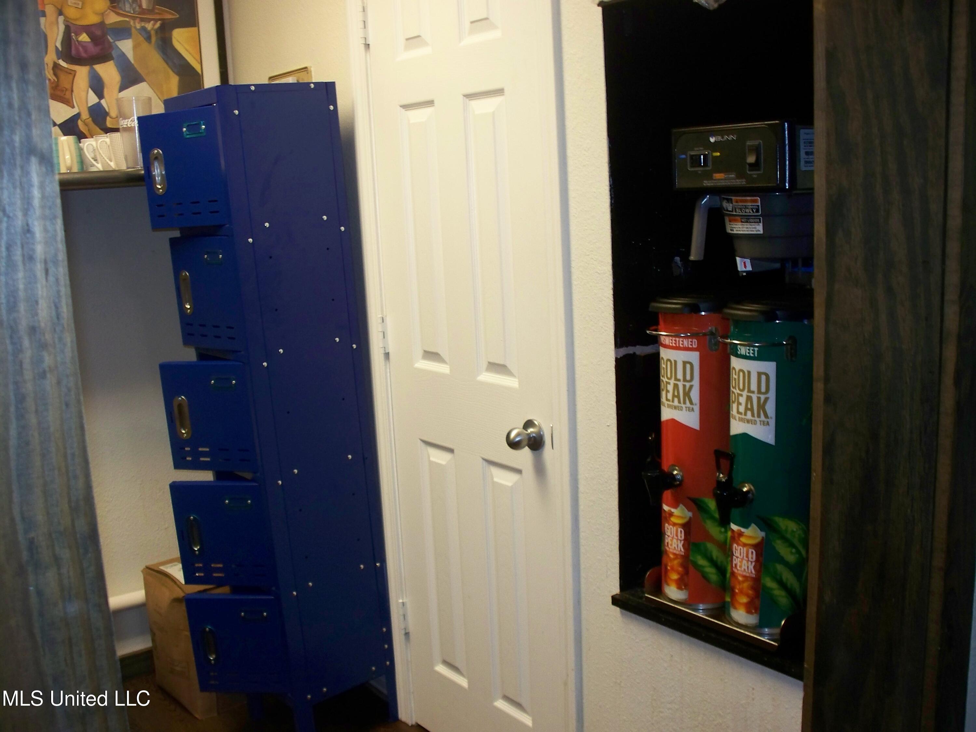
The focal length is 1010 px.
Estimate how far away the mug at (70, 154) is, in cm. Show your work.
Edge pixels: (68, 135), (71, 172)
Real span ≈ 9.3 cm
Span in the image = √((71 − 68)² + (172 − 135)²) = 37 px
Depth = focal length × real span / span in the image = 1010 × 9.3 / 37 = 253.9 cm
